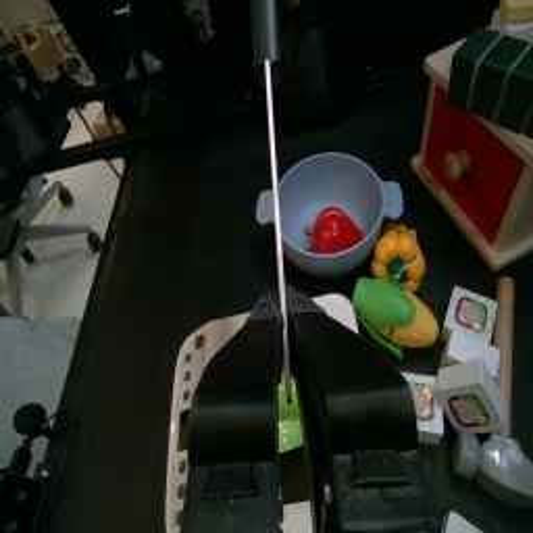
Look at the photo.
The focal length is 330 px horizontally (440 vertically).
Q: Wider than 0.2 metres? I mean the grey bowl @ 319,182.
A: no
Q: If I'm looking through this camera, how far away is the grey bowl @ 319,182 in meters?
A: 0.386 metres
